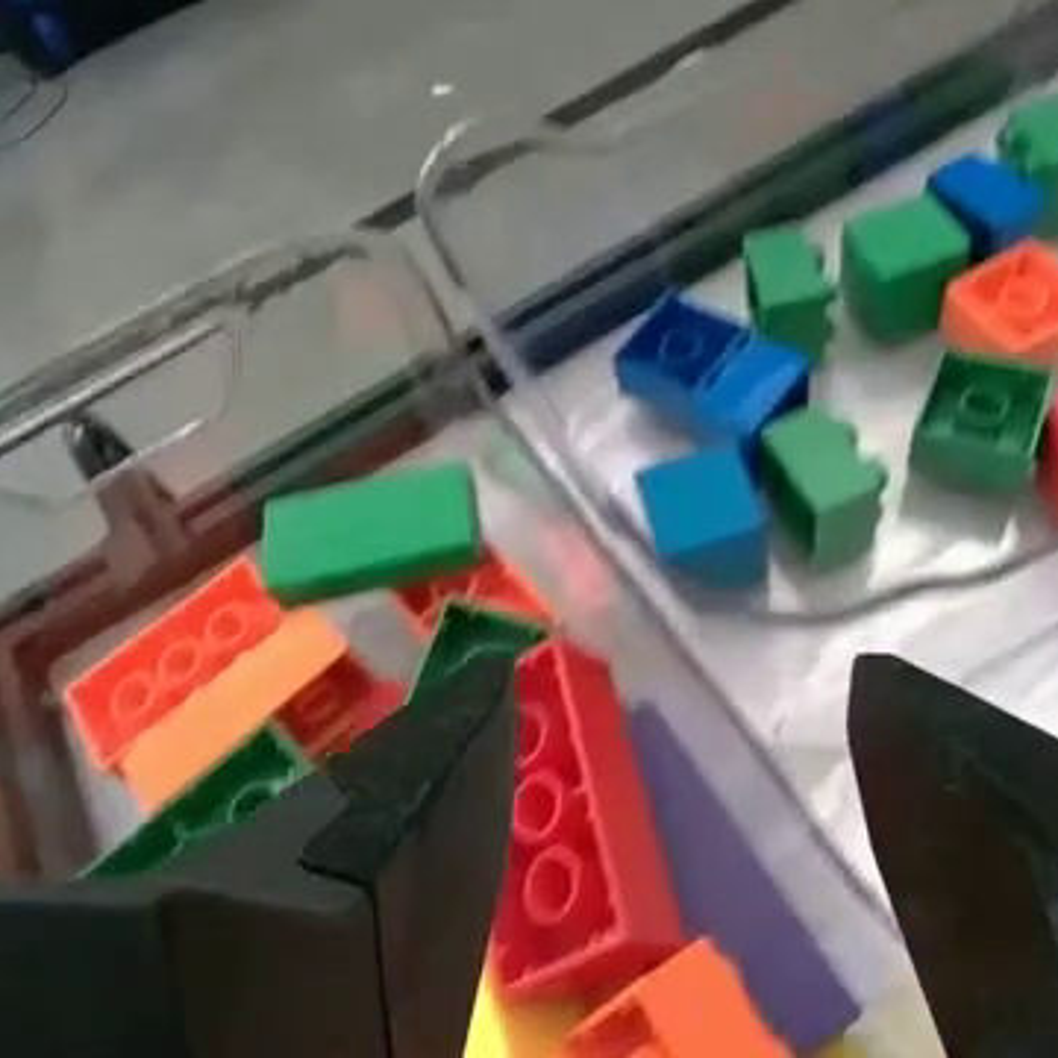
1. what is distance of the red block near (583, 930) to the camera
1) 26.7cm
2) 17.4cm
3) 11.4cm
2
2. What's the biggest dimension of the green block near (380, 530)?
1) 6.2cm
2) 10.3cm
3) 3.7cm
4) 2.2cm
1
